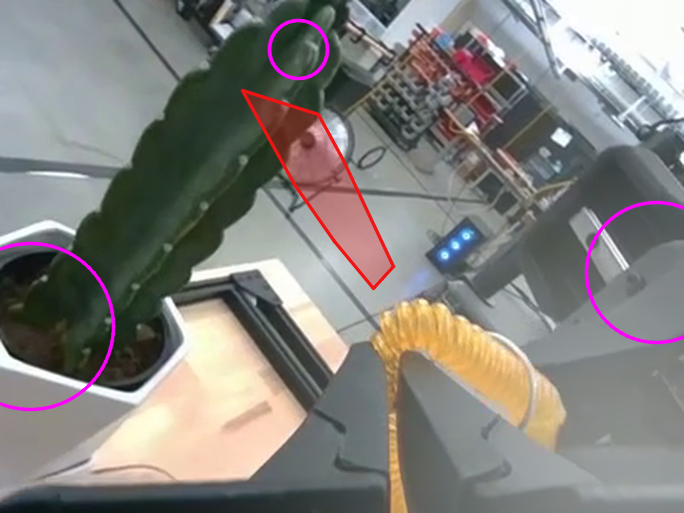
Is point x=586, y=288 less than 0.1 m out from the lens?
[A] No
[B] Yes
A
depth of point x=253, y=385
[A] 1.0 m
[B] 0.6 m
B
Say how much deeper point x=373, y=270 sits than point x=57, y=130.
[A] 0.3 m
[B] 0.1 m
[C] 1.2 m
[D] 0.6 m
C
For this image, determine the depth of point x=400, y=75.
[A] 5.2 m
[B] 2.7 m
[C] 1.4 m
A
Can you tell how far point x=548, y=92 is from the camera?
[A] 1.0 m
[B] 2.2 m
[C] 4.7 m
C
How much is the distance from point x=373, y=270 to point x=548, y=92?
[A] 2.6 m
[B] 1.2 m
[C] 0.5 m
A
